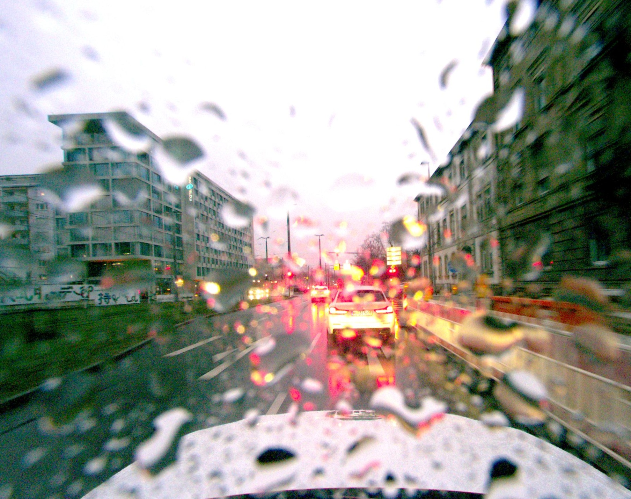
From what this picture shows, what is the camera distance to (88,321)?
2007cm

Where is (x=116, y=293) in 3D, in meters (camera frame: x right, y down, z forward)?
(-28.97, 6.64, 52.75)

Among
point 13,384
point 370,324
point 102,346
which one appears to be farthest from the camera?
point 102,346

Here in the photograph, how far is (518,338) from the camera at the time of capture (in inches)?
150

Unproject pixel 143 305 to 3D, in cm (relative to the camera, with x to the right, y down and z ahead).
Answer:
(-1876, 625, 3912)

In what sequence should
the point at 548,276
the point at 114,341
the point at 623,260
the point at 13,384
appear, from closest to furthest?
the point at 13,384
the point at 114,341
the point at 623,260
the point at 548,276

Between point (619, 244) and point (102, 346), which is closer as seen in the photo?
point (102, 346)

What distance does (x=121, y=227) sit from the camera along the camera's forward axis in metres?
70.5

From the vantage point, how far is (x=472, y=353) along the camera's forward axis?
18.9 ft

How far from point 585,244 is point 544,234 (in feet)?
11.2

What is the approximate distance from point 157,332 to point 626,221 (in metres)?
15.7

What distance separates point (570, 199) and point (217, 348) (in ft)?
48.4

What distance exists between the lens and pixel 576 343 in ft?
9.13

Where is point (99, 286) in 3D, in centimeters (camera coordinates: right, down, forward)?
(-3771, 669, 6370)

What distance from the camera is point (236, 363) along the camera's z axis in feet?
21.8

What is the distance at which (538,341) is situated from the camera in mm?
3388

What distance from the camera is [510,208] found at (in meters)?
18.9

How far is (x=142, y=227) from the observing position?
72134 mm

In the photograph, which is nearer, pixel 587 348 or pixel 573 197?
pixel 587 348

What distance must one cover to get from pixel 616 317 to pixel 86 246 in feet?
270

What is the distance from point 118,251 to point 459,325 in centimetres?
7588

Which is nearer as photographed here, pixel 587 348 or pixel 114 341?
pixel 587 348

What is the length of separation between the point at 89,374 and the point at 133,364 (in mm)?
981
